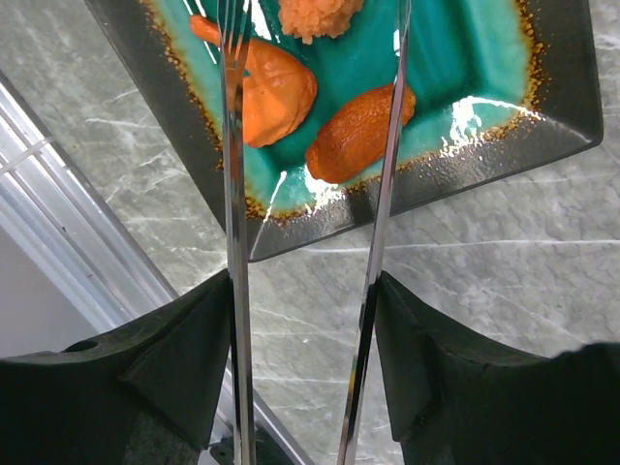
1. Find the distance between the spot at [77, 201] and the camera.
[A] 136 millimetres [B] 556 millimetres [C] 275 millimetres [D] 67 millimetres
[C]
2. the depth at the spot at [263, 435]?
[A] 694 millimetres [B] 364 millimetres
[B]
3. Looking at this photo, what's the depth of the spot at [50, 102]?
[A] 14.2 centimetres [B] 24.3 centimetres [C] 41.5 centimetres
[B]
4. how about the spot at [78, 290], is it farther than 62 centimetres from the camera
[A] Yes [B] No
[B]
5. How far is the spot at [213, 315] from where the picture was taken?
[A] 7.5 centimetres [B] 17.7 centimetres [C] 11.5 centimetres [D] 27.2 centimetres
[C]
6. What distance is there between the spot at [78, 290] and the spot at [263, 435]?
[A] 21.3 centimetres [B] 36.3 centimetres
[A]
